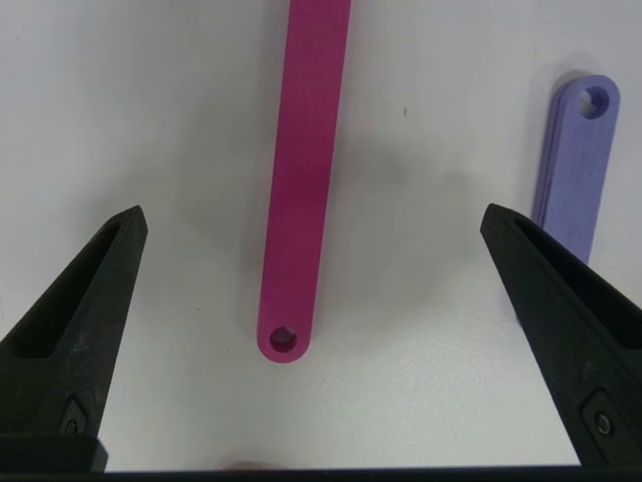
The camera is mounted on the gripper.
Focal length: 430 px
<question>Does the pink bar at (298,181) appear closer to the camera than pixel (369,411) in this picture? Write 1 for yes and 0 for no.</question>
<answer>1</answer>
